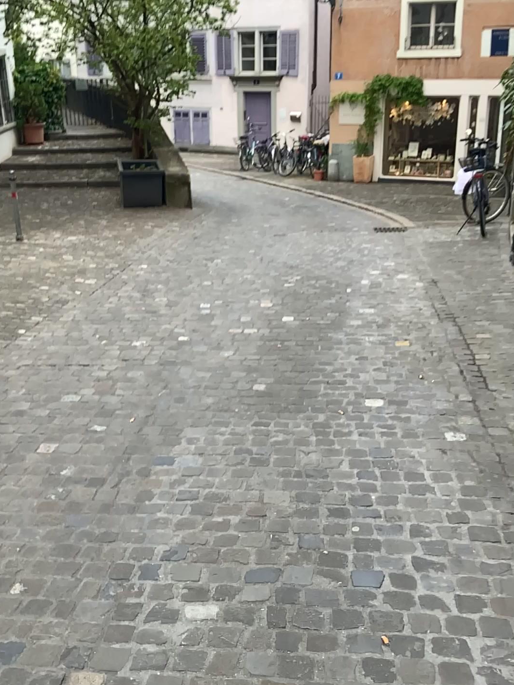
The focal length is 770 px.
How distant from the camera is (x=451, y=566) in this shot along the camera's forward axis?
2.52 meters

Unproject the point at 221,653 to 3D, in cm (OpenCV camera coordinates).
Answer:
(-10, 86, 216)

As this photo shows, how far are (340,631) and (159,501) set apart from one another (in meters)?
0.98

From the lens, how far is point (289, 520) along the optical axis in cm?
283

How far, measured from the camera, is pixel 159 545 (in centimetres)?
269

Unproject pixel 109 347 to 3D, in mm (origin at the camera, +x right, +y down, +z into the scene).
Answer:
(-944, 30, 4876)

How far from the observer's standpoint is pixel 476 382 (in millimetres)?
4103

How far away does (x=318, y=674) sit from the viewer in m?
2.07

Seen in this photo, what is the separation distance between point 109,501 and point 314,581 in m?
0.92

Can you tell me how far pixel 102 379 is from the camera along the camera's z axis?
4288mm

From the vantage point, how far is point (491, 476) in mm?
3096

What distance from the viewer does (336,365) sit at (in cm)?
448

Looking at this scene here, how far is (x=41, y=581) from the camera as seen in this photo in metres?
2.50

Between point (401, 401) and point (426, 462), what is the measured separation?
692 millimetres

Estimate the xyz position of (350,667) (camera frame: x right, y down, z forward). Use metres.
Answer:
(0.25, 0.87, 2.09)
